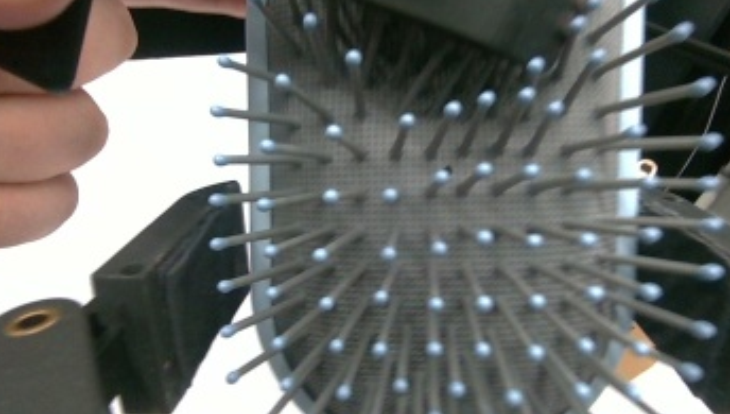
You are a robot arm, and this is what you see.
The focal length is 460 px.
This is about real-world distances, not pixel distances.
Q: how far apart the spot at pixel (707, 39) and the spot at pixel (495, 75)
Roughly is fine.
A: Somewhere around 1552 millimeters.
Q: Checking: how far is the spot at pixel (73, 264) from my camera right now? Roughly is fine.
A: Estimated at 229 millimeters.
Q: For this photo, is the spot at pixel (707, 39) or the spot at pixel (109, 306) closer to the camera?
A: the spot at pixel (109, 306)
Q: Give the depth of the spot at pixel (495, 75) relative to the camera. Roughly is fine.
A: Roughly 90 millimeters.
